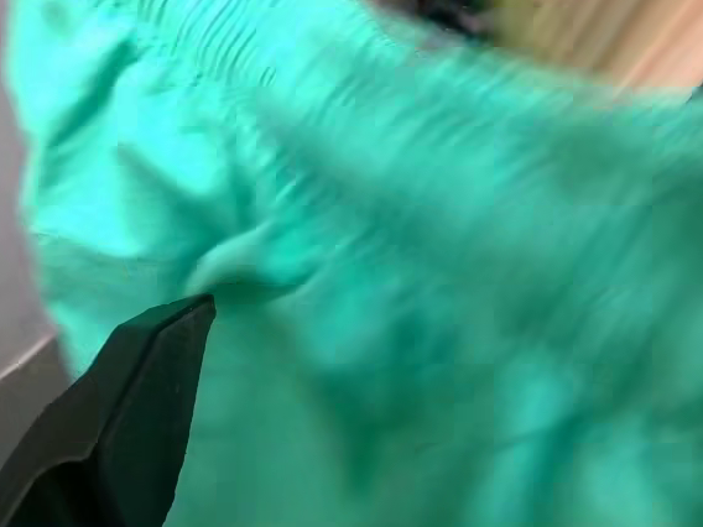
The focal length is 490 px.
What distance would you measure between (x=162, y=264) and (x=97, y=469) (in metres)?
0.057

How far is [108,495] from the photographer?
0.062m

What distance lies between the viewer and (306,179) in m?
0.103

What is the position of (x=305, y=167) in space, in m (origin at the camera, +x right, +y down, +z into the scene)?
(-0.010, -0.020, 0.103)

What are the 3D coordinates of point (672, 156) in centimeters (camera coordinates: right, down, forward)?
(6.0, -2.0, 9.2)

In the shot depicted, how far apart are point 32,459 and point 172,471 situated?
27 mm

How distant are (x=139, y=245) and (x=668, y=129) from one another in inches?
4.35

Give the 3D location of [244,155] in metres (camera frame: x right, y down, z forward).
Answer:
(-0.024, -0.024, 0.108)

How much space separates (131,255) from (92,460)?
0.196 ft

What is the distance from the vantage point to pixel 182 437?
0.086m

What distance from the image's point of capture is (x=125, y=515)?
6.5 cm

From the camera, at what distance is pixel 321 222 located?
0.104 meters

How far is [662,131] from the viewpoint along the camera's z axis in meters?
0.092

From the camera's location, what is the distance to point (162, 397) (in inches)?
3.03

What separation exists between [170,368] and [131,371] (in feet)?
0.036

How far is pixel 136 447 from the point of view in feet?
0.223

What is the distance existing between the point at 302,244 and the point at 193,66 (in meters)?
0.053

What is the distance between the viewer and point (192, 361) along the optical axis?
0.091 metres
